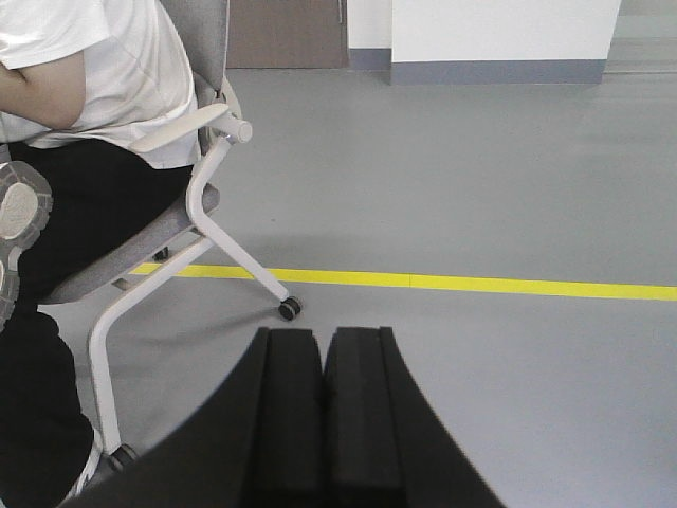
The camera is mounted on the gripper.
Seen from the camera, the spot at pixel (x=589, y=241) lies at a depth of 1497 mm.
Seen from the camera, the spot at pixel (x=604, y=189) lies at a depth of 1711 mm.
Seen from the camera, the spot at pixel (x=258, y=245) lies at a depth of 1594 mm.
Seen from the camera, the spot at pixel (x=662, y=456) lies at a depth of 963 mm.
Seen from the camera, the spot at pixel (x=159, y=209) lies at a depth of 937 mm.
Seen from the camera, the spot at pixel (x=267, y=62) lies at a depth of 2920 mm.
